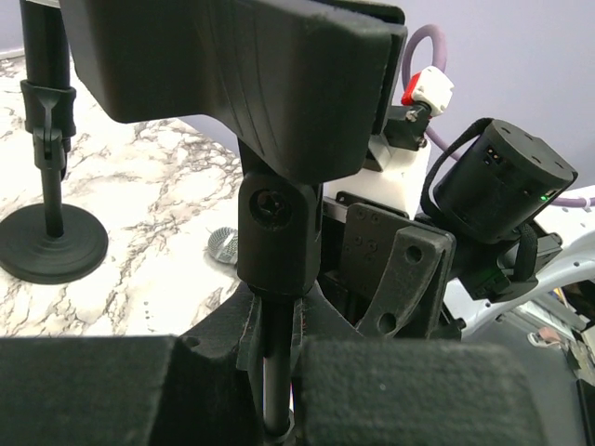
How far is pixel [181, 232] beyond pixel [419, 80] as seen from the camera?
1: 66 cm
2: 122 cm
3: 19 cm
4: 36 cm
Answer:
4
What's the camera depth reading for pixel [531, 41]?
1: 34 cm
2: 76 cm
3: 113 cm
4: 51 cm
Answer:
4
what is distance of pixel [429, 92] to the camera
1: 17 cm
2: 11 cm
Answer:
1
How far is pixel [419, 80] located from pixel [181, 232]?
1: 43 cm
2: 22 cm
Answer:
1
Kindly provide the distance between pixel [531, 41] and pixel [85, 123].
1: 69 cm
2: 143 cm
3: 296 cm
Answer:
1
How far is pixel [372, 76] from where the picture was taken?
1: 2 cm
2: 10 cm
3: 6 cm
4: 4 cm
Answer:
3
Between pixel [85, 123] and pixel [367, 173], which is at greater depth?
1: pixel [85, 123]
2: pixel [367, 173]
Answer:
1
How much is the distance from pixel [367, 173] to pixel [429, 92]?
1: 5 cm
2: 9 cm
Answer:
1
